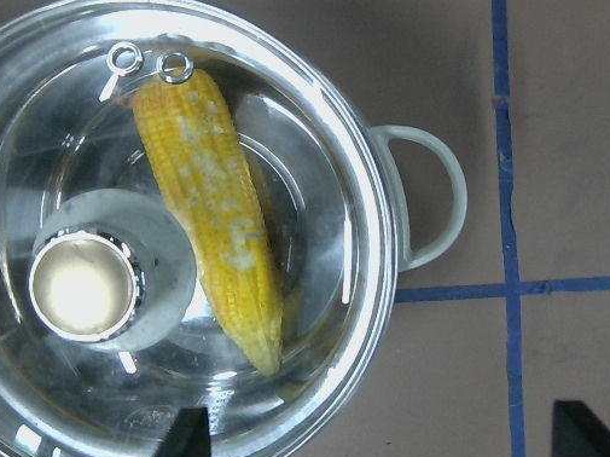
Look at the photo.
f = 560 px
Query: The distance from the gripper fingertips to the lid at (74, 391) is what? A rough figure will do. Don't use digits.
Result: Twenty-two centimetres.
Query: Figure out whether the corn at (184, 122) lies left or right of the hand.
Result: Left.
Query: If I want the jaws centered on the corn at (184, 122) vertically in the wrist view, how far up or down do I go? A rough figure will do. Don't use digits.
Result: Nine centimetres up.
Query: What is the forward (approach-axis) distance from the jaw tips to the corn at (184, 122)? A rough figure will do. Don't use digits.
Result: Fifteen centimetres.
